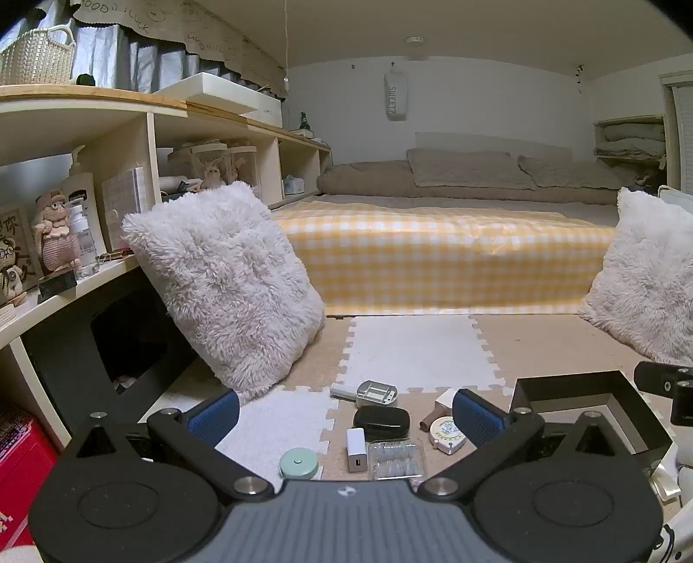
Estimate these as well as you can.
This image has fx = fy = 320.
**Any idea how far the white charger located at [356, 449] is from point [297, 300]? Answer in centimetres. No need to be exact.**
33 centimeters

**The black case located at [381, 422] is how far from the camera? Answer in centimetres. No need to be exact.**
42 centimeters

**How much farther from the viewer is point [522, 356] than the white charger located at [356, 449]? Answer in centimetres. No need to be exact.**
20 centimeters

